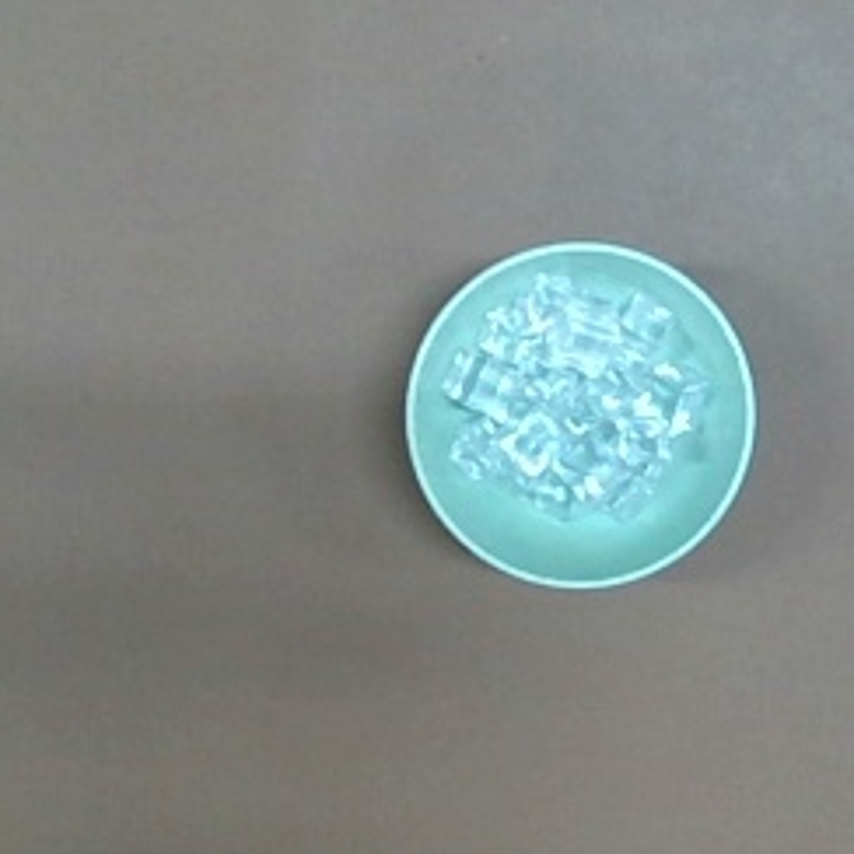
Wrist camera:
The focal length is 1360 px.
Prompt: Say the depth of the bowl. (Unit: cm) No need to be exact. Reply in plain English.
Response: The z-distance from the camera to the bowl is 55 cm.

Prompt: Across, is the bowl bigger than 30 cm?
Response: no

